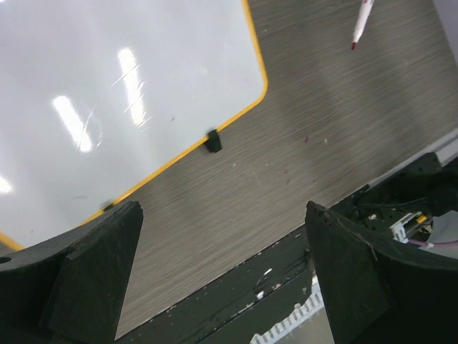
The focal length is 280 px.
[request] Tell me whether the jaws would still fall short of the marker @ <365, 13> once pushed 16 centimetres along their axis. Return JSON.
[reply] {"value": true}
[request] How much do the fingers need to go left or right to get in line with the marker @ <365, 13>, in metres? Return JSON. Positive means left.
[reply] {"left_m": -0.151}
